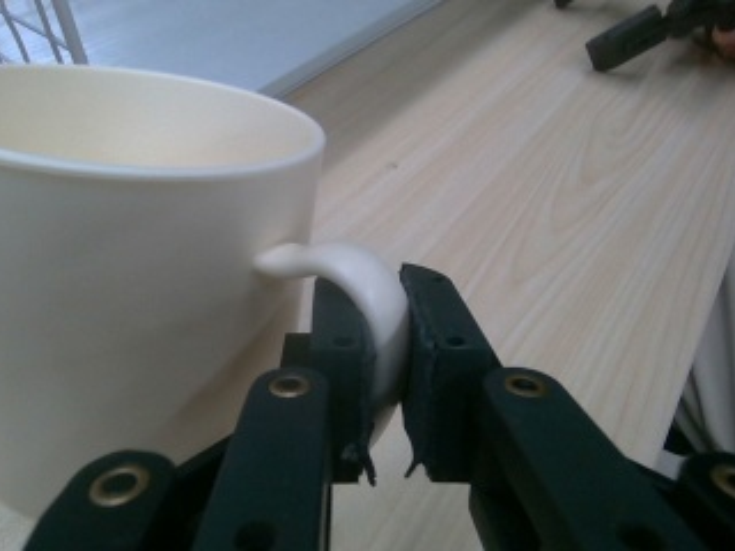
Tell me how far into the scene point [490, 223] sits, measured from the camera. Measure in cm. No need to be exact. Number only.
23
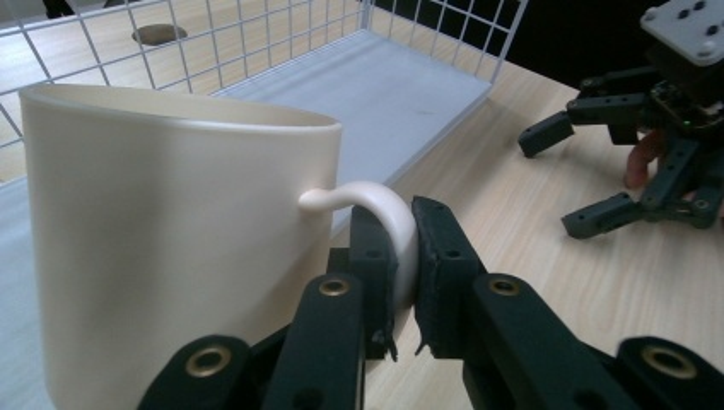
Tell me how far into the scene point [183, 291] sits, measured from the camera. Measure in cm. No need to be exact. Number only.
8
